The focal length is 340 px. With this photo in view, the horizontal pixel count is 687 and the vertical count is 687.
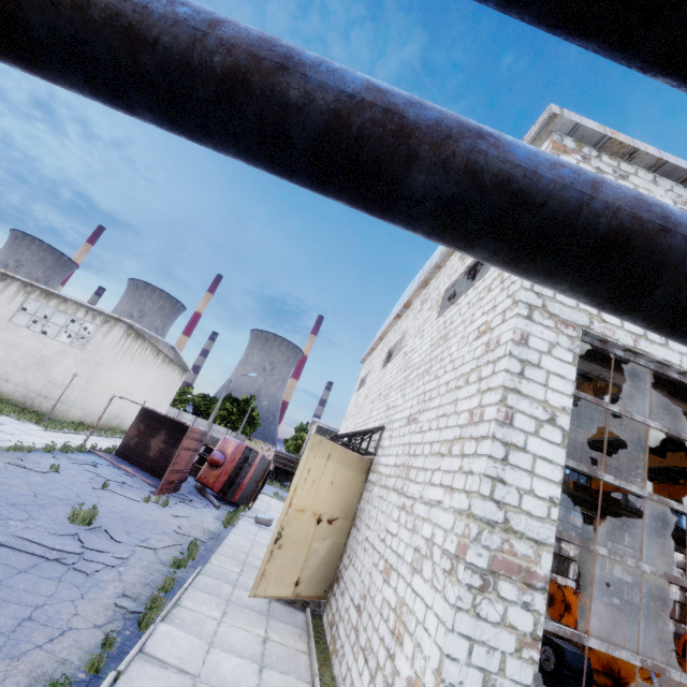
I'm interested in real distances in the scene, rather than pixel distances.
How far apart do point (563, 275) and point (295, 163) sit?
1.45m

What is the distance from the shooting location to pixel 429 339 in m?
9.75

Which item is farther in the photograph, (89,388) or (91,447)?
(89,388)

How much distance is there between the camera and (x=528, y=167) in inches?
61.0

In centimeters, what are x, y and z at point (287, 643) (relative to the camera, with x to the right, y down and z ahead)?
(-120, 641, 734)

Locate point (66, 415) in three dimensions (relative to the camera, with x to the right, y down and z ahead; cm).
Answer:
(-1860, 486, 2303)

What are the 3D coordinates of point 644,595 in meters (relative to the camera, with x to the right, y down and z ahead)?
(19.35, 16.18, 22.08)

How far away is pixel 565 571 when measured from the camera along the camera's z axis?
40.5 metres

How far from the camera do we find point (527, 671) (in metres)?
3.93

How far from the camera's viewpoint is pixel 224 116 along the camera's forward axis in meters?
1.61

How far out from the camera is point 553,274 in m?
1.74

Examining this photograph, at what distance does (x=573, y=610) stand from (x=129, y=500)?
21.8 m

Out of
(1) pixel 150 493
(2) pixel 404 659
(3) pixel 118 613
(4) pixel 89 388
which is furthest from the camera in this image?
(4) pixel 89 388

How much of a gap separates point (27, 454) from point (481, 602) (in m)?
17.0

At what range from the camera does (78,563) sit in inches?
284

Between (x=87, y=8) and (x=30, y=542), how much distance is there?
977 cm

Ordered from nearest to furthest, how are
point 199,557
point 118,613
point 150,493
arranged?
1. point 118,613
2. point 199,557
3. point 150,493

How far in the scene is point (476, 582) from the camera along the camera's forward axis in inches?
163

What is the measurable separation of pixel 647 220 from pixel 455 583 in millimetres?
4380

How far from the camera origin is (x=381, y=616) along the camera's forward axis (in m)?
5.82

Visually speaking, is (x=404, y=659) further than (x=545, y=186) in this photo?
Yes

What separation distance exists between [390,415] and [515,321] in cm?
615

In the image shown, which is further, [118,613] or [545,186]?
[118,613]
